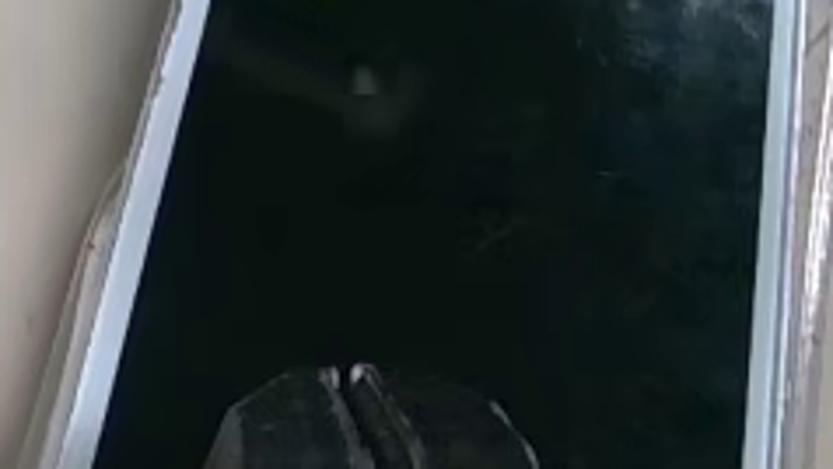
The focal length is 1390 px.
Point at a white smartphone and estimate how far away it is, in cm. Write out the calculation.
Position in the image: (467, 131)
Edge pixels: (142, 136), (784, 265)
Apparent size = √((784 − 142)² + (265 − 136)²) = 655 px
Real size ≈ 5.5 cm
Distance from the camera = focal length × real size / apparent size = 1390 × 5.5 / 655 = 11.7 cm
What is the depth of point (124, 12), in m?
0.125
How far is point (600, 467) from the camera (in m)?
0.104
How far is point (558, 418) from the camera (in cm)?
10.5
